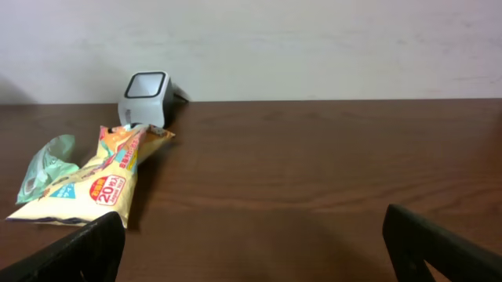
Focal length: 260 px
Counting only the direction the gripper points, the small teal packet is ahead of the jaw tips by 22.5 cm.
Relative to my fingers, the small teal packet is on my left.
